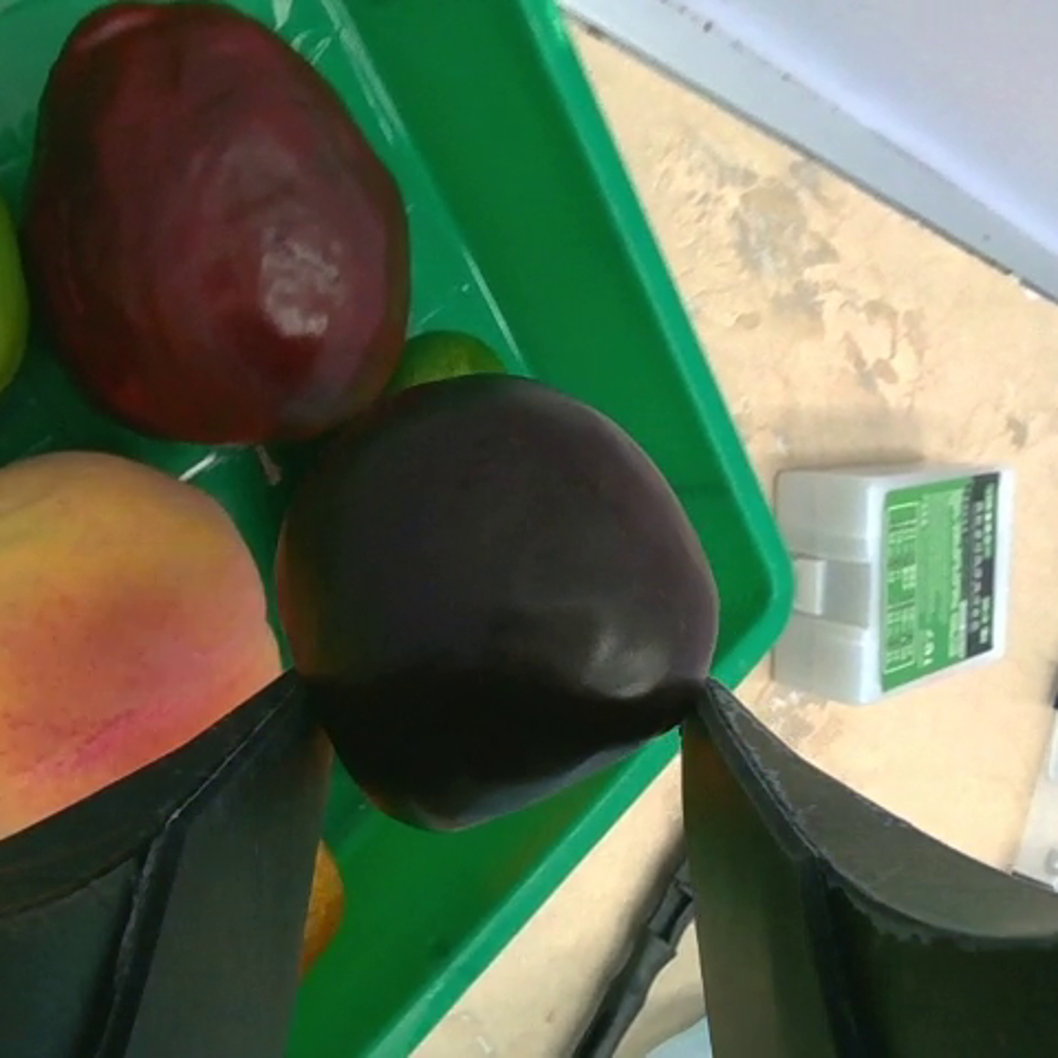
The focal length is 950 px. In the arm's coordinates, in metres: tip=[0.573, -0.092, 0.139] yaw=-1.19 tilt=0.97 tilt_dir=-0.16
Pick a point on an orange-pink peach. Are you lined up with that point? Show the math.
Orange-pink peach: at (65, 640)
Spot straight below the gripper: (505, 692)
Offset right in the image ≈ -0.054 m
Offset up in the image ≈ 0.007 m
Image right, in the arm's axes = (cos(yaw), sin(yaw)) = (cos(-1.19), sin(-1.19)) = (0.372, -0.928)
Image up, in the arm's axes = (-sin(yaw), cos(yaw)) = (0.928, 0.372)
Move = offset right × image right + offset up × image up = -0.054 × (0.372, -0.928) + 0.007 × (0.928, 0.372) = (-0.014, 0.053) m
New position = tip + move = (0.573, -0.092) + (-0.014, 0.053) = (0.559, -0.039) m
Length of the move = √((-0.014)² + 0.053²) = 0.055 m
Lined up (within 0.02 m)? 0.055 ≥ 0.02, so no
